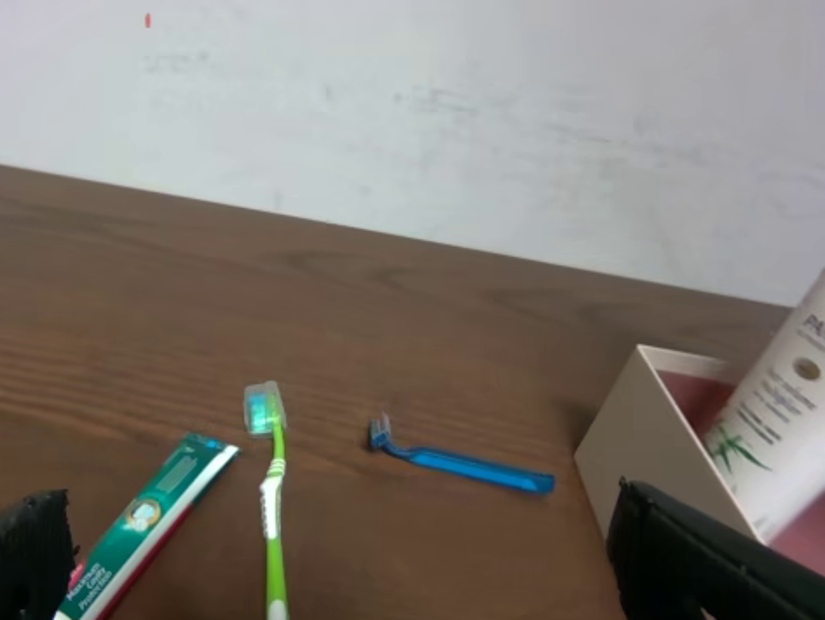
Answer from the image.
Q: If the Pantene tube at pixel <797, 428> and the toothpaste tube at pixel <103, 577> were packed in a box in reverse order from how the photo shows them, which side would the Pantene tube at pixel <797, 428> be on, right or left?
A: left
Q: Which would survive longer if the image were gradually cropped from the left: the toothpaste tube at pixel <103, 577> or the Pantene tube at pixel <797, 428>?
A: the Pantene tube
